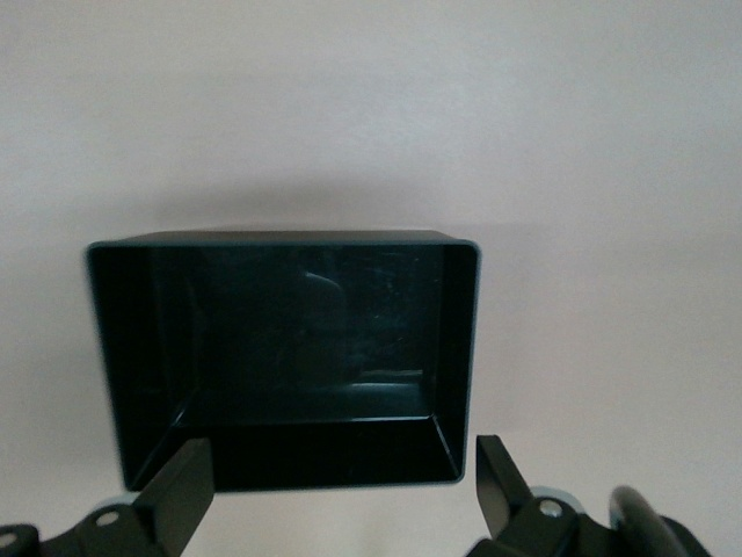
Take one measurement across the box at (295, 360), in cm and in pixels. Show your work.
Actual span ≈ 30.6 cm
Endpoints: (104, 362), (470, 359)
Span in the image = √((470 - 104)² + (362 - 359)²) = 366 px
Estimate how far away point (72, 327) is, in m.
0.467
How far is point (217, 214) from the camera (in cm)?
44.4
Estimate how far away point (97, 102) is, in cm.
40.9
